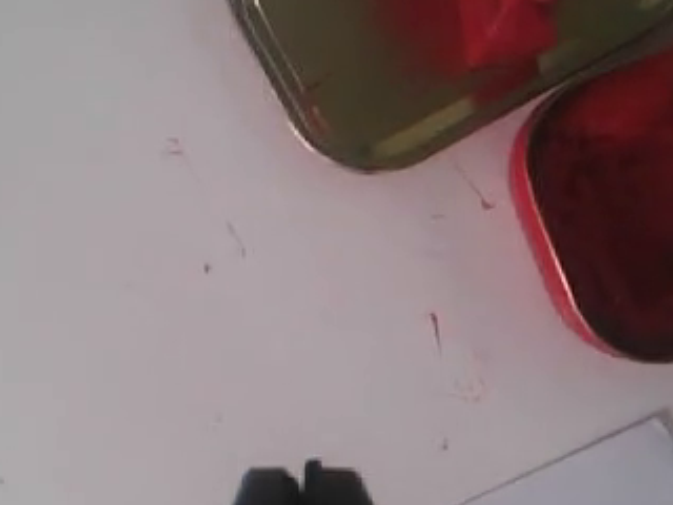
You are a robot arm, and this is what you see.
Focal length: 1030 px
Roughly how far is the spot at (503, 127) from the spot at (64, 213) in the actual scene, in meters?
It's about 0.132 m.
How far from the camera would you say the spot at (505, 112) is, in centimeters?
The spot at (505, 112) sits about 30.6 cm away.
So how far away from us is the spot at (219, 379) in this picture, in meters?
Maybe 0.299 m.
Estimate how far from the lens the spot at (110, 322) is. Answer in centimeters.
Its depth is about 29.7 cm.
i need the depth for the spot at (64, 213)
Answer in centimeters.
Maybe 29.7 cm.
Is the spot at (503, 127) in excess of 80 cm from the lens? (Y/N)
N
